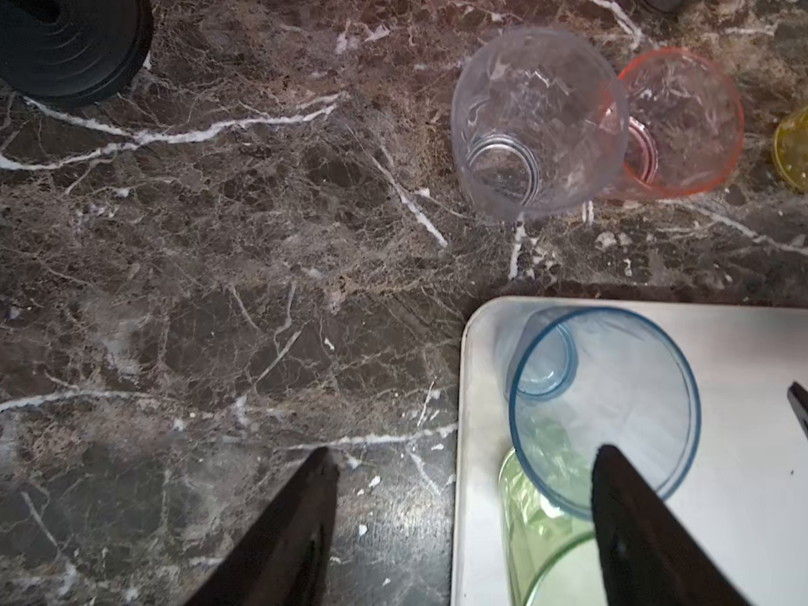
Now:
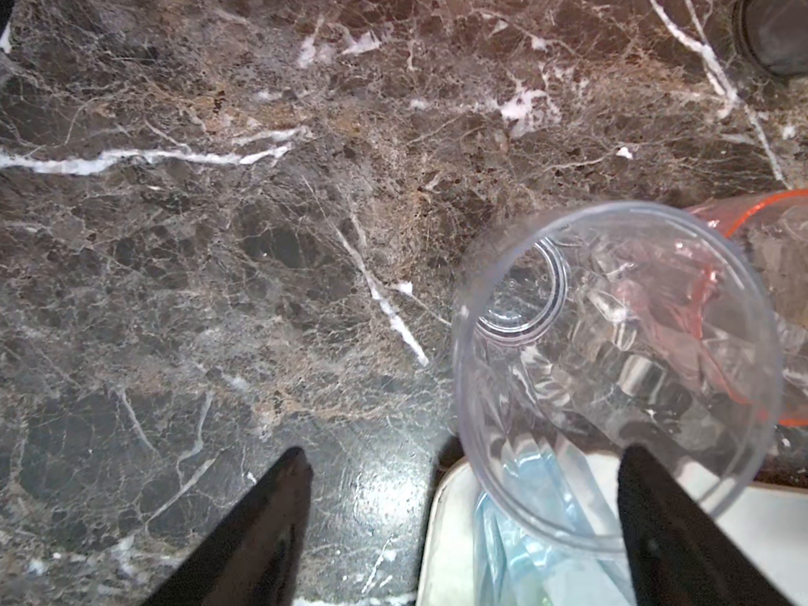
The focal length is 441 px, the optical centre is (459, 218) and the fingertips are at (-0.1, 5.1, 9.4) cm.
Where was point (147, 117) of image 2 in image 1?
[240, 98]
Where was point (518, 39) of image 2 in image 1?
[482, 16]
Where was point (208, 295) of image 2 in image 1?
[287, 213]
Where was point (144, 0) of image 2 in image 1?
[234, 25]
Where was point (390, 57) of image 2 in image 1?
[397, 39]
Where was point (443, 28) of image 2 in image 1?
[430, 16]
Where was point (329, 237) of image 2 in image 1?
[367, 163]
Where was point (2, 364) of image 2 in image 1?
[150, 276]
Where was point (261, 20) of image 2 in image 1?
[310, 27]
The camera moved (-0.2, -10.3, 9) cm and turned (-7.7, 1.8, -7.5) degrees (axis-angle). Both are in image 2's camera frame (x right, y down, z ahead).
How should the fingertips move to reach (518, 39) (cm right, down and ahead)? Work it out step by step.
Match in image 1: (482, 16)
Lens distortion: small, but non-square pixels can throw off triangulation
Depth ≈ 24.4 cm
Right of the camera ≈ 3.3 cm
Down from the camera ≈ -9.3 cm
Offset = (right, down, depth) − fingertips = (3.3, -9.3, 24.4) − (-0.1, 5.1, 9.4) = (3.4, -14.4, 15.0) cm
Between the fingers? no
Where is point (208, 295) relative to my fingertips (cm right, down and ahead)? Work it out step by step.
Match in image 1: (287, 213)
Lens distortion: small
Without the rotation = (287, 213) rotated by (7.7, -1.8, 7.5) degrees = (274, 129)
Shift in y = 129 − 295 = -166 px
Pixels from centre = 129 − 218 = -89 px
Depth = (focal length × move down − pixels from centre × move ahead) / shift = (441 × (-10.3) − (-89) × 9) / (-166) = (-4542.3 − (-801)) / (-166) = -3741.3 / (-166) = 22.5 cm
Right of the camera ≈ -12.8 cm
Down from the camera ≈ 3.7 cm
Offset = (right, down, depth) − fingertips = (-12.8, 3.7, 22.5) − (-0.1, 5.1, 9.4) = (-12.7, -1.4, 13.1) cm
Between the fingers? no
